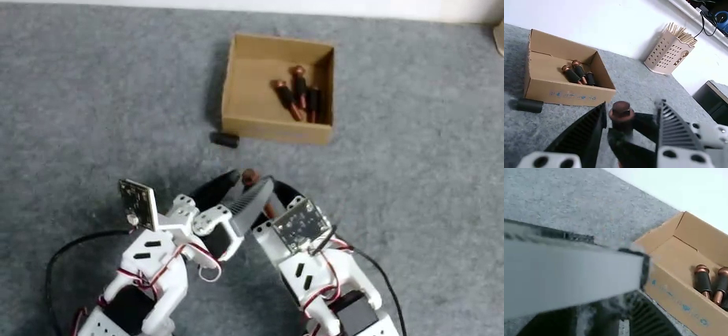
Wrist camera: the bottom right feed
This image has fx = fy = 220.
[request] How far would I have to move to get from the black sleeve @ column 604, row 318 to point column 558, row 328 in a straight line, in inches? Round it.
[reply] 1 in.
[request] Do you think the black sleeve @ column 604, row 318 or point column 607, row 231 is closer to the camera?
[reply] The black sleeve @ column 604, row 318.
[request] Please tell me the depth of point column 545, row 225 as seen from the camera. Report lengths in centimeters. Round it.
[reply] 34 cm.
